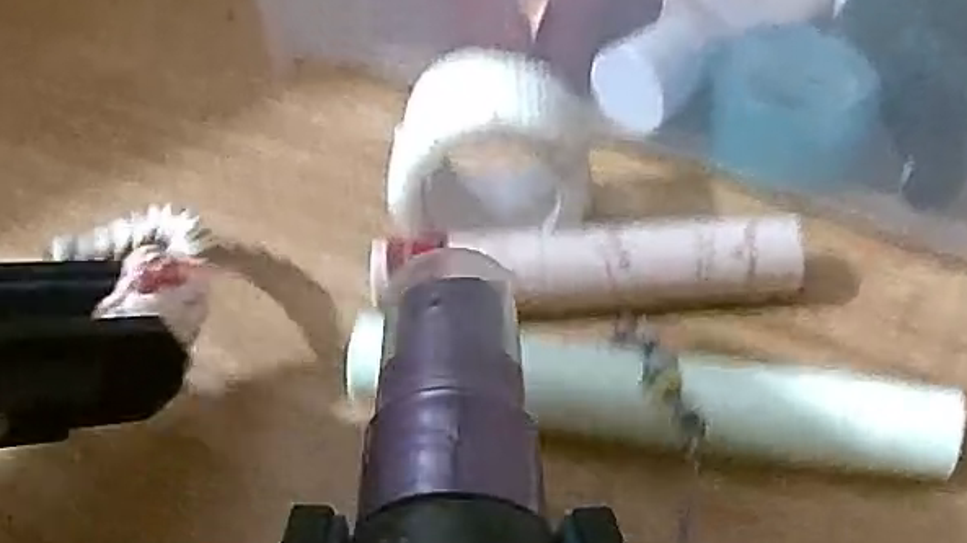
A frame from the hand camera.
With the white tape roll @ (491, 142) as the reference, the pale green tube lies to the right in the picture.
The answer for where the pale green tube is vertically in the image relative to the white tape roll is down.
